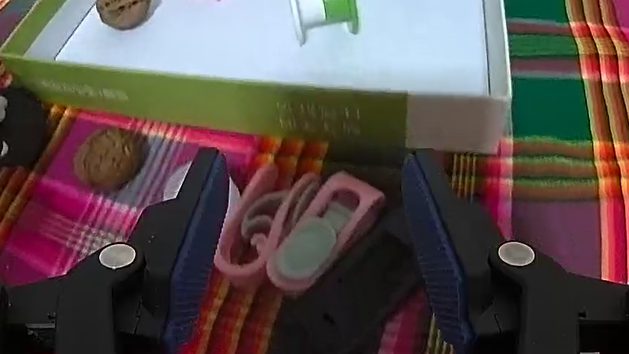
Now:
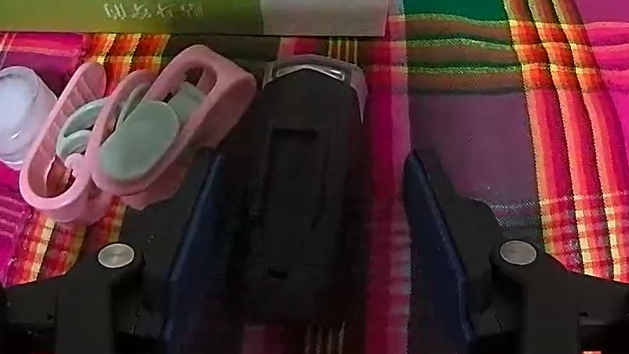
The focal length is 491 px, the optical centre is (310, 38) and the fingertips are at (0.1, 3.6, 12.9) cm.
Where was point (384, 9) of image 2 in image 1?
[500, 133]
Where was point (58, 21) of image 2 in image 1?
[233, 123]
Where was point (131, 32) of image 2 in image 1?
[296, 138]
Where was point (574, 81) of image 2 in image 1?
out of view
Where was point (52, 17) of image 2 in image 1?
[228, 120]
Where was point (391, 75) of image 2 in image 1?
[499, 186]
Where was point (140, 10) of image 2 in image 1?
[310, 126]
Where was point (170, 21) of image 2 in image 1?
[331, 134]
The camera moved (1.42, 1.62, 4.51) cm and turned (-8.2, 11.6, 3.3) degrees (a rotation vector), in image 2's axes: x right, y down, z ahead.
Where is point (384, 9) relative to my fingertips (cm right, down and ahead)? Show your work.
Match in image 1: (500, 133)
Lens distortion: too large to triangulate
Depth ≈ 14.2 cm
Right of the camera = (x - centre x) · depth / focal length = (384 - 310) · 14.2 / 491 = 2.1 cm
Down from the camera = (y - centre y) · depth / focal length = (9 - 38) · 14.2 / 491 = -0.8 cm
From the fingertips = (right, down, depth) - fingertips = (2.1, -0.8, 14.2) - (0.1, 3.6, 12.9) = (2.0, -4.4, 1.3) cm
Between the fingers? no
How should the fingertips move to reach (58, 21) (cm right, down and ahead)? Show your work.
Match in image 1: (233, 123)
Lens distortion: too large to triangulate
Depth ≈ 14.9 cm
Right of the camera ≈ -8.5 cm
Down from the camera ≈ -0.6 cm
From the fingertips = (right, down, depth) - fingertips = (-8.5, -0.6, 14.9) - (0.1, 3.6, 12.9) = (-8.6, -4.2, 2.0) cm
Between the fingers? no
